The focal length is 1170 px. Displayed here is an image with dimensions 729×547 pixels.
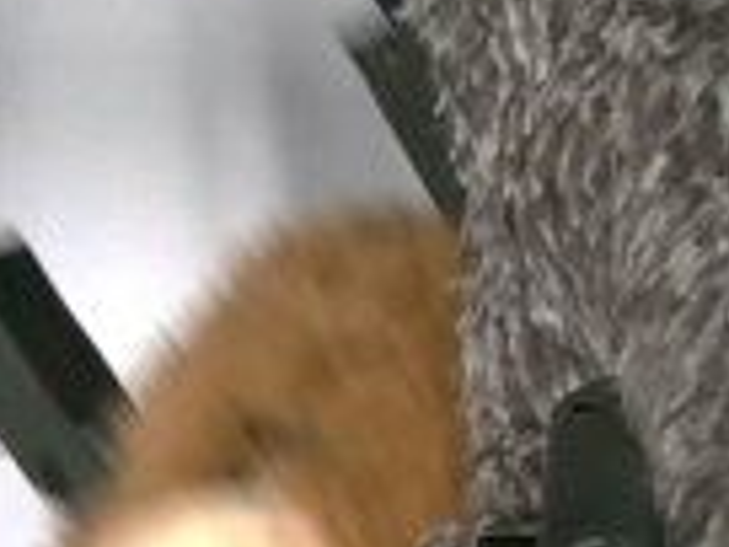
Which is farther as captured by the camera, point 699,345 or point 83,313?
point 83,313

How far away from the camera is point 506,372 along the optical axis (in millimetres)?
107

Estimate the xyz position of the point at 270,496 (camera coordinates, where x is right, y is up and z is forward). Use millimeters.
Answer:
(-10, -24, 130)

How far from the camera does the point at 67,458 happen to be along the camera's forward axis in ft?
0.483

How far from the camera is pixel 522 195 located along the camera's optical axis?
10.9 centimetres

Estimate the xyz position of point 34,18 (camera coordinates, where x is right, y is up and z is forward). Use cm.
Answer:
(-8.5, 6.6, 34.0)

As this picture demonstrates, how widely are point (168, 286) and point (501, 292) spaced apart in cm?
17.7

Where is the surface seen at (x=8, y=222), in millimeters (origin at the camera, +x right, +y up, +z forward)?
(-84, 11, 308)

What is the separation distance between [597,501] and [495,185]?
0.041m

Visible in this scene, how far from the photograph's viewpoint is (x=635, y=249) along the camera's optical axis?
94 millimetres

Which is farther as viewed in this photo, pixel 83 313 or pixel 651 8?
pixel 83 313

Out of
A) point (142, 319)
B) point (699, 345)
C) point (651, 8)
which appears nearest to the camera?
point (699, 345)

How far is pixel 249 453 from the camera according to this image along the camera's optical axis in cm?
13.4

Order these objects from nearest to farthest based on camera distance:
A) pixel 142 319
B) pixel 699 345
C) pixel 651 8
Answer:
pixel 699 345, pixel 651 8, pixel 142 319

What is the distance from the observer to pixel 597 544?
76mm

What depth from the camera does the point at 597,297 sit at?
0.097 metres

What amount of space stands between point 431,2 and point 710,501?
6.8 centimetres

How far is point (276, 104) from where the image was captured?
293 millimetres

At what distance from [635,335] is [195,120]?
221 millimetres

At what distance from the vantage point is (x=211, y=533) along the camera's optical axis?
12.9cm

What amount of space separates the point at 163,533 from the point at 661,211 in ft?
0.224

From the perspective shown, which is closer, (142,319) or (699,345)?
(699,345)
